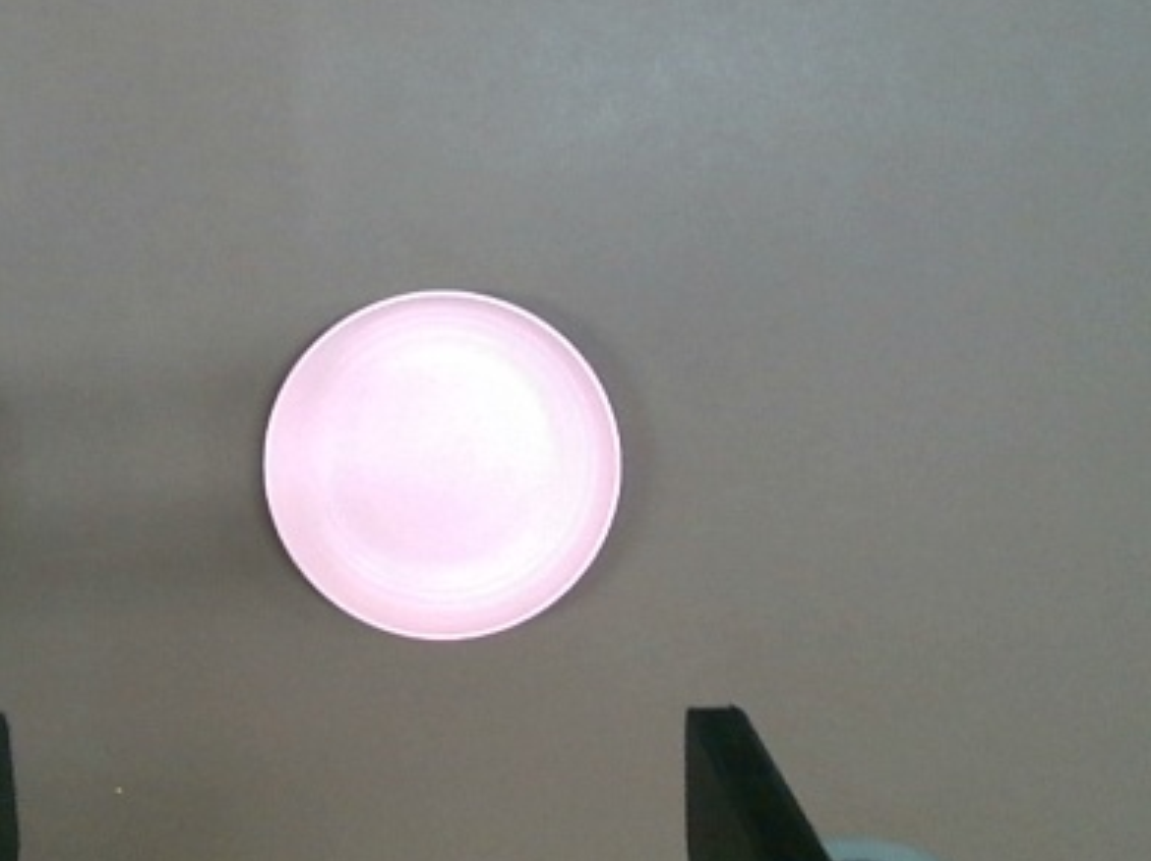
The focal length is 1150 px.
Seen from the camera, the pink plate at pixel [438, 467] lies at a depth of 64.3 cm.
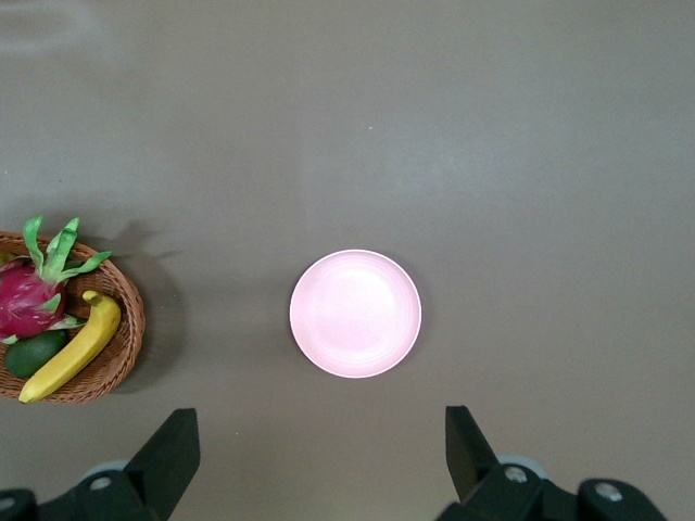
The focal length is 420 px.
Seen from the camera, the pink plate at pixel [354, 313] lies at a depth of 64.5 cm.
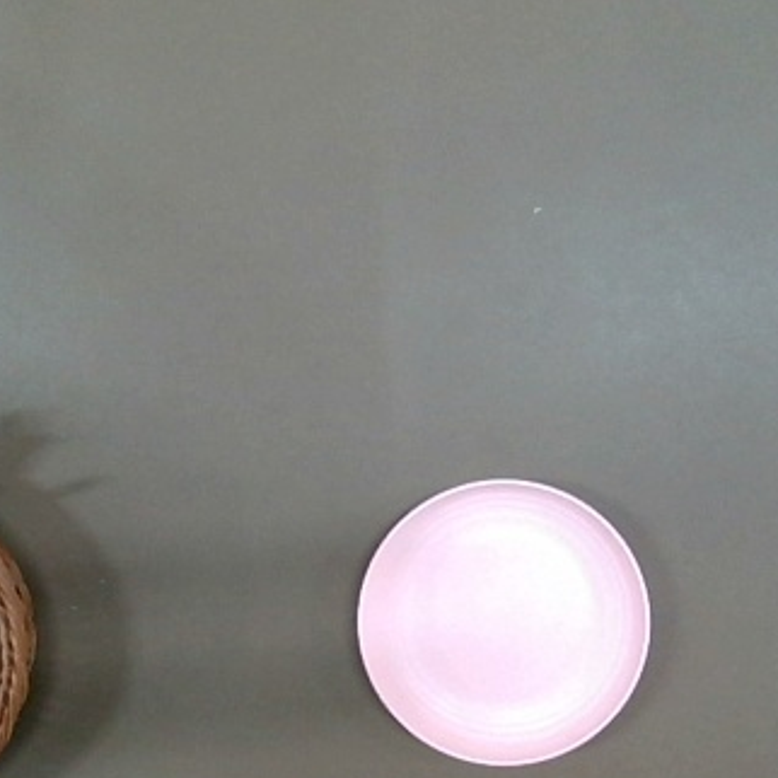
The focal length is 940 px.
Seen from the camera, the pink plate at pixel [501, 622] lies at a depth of 64.3 cm.
